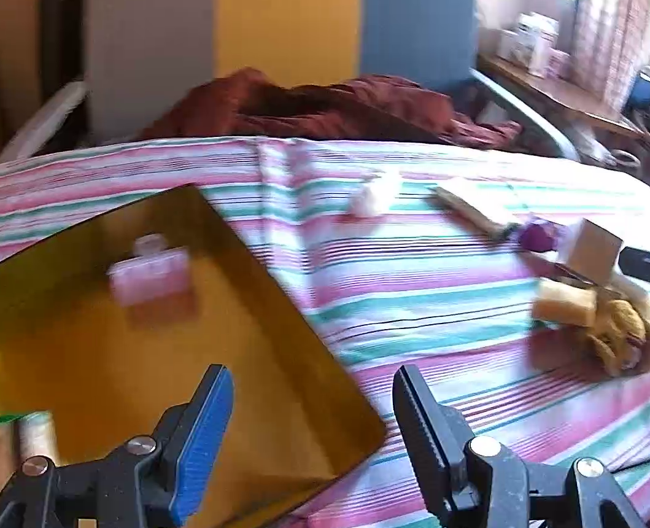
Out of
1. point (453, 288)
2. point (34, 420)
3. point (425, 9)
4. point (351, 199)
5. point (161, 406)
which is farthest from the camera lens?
point (425, 9)

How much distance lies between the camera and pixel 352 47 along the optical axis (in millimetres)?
887

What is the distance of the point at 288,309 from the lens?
248mm

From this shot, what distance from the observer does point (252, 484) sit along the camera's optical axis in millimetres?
202

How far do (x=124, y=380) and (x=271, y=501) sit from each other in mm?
137

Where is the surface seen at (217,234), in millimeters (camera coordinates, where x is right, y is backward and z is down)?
(-91, -313, -26)

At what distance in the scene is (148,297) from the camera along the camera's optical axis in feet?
0.895

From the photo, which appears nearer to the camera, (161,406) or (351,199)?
(161,406)

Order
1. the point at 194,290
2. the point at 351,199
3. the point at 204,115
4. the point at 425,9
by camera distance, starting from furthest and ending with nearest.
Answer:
the point at 425,9, the point at 204,115, the point at 351,199, the point at 194,290

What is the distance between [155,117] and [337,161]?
682mm

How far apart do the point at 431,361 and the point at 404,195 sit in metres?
0.227

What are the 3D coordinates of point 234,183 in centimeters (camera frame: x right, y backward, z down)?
(-10.4, -41.8, -9.2)

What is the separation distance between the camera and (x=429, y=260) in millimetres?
360

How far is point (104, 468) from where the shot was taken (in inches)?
2.46

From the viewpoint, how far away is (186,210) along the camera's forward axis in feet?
1.100

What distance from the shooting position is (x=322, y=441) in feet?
0.743

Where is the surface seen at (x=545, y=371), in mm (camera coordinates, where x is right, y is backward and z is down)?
(189, -275, 90)

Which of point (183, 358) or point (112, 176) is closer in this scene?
point (183, 358)

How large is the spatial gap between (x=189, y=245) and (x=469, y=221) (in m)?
0.308

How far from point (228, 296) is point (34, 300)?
0.195 metres

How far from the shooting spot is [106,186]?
40.6 cm

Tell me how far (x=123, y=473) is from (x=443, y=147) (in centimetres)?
58.8

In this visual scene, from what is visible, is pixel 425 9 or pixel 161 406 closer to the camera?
pixel 161 406
